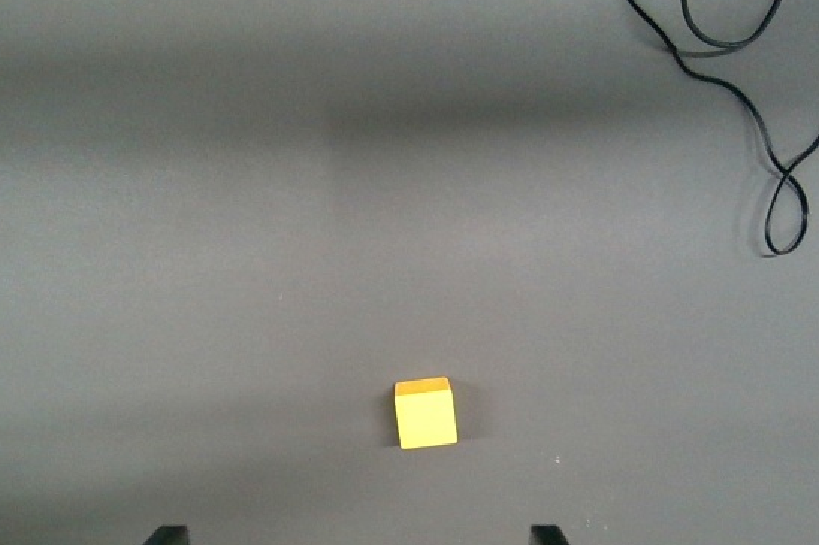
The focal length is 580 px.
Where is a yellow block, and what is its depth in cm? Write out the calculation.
Position in the image: (423, 399)
Opposite edges: (421, 380), (429, 445)
Span in pixels = sqrt((429 - 421)**2 + (445 - 380)**2) = 65 px
Actual span ~ 5.9 cm
Distance = focal length * actual span / span in pixels = 580 * 5.9 / 65 = 52.6 cm
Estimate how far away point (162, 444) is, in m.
0.565
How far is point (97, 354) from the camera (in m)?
0.551
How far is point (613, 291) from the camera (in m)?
0.536
